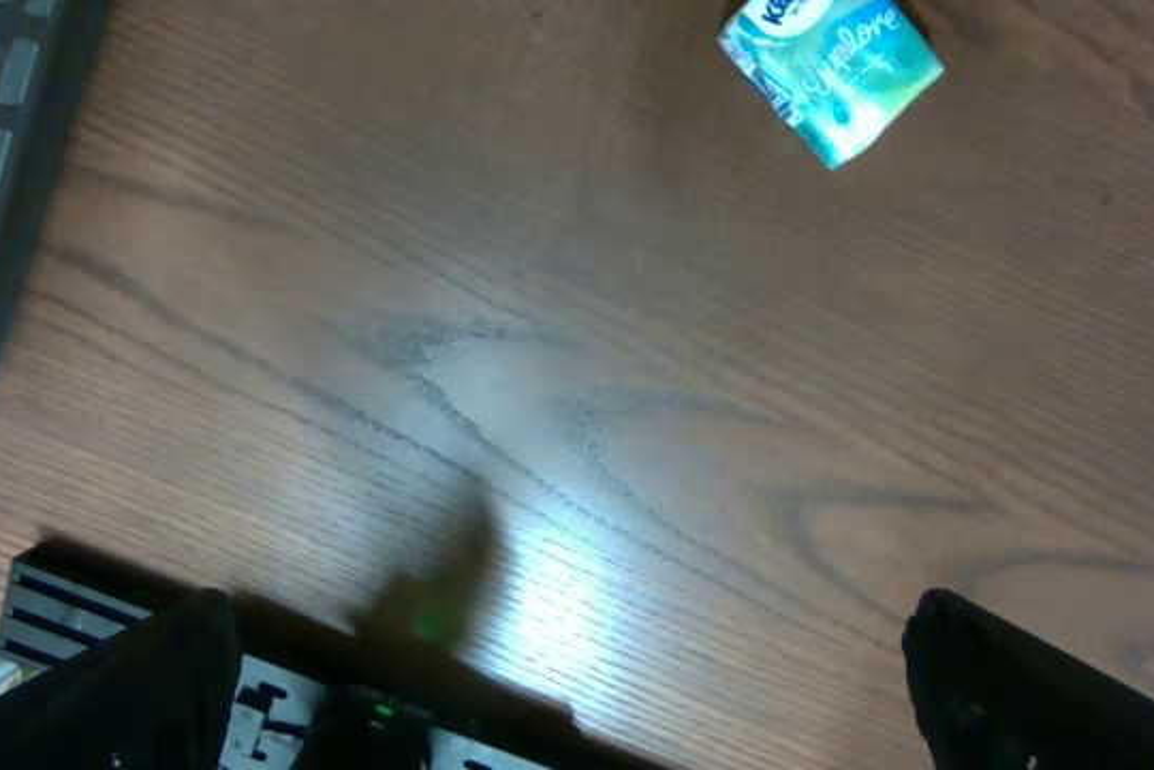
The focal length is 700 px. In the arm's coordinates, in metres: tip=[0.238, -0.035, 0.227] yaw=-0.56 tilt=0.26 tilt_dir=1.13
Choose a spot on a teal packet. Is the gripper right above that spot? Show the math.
Teal packet: at (838, 60)
Where the gripper would land: (578, 356)
Error right in the image ≈ 0.101 m
Error up in the image ≈ 0.123 m
Image right, in the arm's axes = (cos(yaw), sin(yaw)) = (cos(-0.56), sin(-0.56)) = (0.847, -0.531)
Image up, in the arm's axes = (-sin(yaw), cos(yaw)) = (0.531, 0.847)
Move = error right · image right + error up · image up = 0.101 · (0.847, -0.531) + 0.123 · (0.531, 0.847) = (0.151, 0.051) m
New position = tip + move = (0.238, -0.035) + (0.151, 0.051) = (0.389, 0.016) m
Distance to move = √(0.151² + 0.051²) = 0.159 m
Lined up (within 0.02 m)? 0.159 ≥ 0.02, so no
